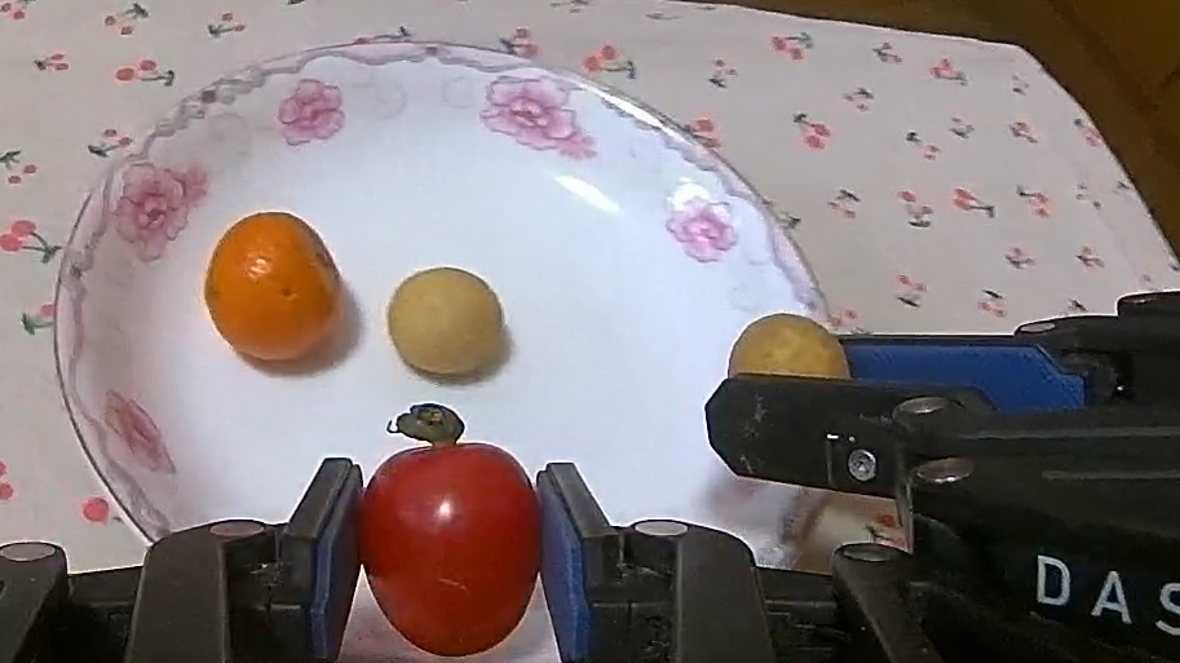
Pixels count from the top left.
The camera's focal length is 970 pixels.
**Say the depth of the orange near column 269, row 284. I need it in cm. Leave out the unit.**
21.4

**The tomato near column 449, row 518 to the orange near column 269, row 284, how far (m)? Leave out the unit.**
0.091

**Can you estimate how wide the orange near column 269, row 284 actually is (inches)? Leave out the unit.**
1.2

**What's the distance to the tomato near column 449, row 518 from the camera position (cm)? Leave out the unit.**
13.9

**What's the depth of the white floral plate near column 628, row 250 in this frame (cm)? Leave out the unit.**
27.2

